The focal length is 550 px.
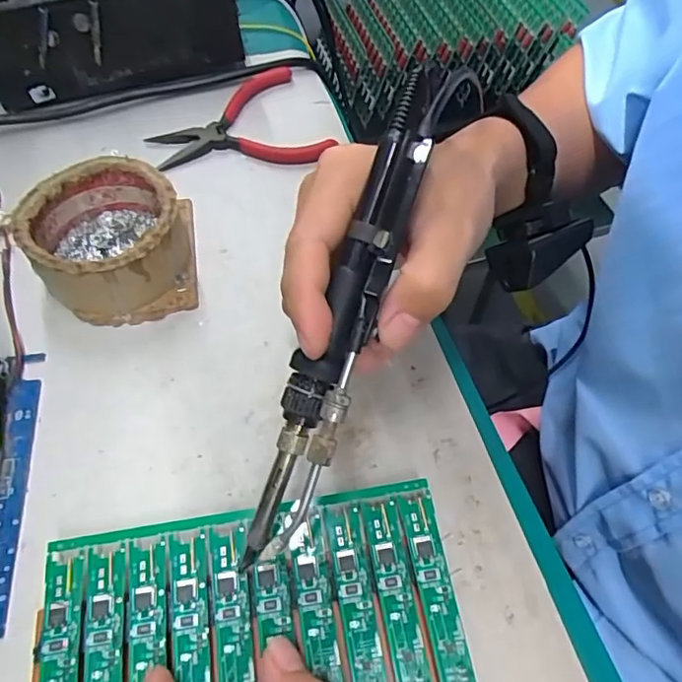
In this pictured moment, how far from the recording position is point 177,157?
0.38m

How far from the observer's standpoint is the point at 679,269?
0.27 metres

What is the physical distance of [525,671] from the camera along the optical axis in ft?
0.74

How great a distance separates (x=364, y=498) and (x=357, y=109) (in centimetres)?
62.7

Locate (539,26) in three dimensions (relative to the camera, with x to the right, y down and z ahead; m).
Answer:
(0.267, -0.424, 0.740)

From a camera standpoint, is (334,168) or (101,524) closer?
(334,168)

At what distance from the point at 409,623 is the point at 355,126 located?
0.67 m

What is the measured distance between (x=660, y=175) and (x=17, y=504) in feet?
1.11

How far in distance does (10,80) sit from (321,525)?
1.201 ft

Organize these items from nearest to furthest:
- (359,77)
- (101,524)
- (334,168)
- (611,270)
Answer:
(334,168)
(101,524)
(611,270)
(359,77)

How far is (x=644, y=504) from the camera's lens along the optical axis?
320 mm

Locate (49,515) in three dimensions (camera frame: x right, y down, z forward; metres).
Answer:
(-0.135, 0.081, 0.254)

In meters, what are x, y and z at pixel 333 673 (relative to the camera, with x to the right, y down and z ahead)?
(-0.003, 0.129, 0.213)

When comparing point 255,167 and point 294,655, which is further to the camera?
point 255,167

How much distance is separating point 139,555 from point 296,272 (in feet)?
0.45

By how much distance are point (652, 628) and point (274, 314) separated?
0.32 meters

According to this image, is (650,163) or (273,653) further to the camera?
(650,163)

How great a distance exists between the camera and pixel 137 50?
385 mm

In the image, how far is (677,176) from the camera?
25.6 cm

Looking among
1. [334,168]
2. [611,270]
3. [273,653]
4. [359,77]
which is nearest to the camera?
[273,653]

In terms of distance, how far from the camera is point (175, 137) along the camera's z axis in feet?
1.26

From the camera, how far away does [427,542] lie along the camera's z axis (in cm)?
23.8

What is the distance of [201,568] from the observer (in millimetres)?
233
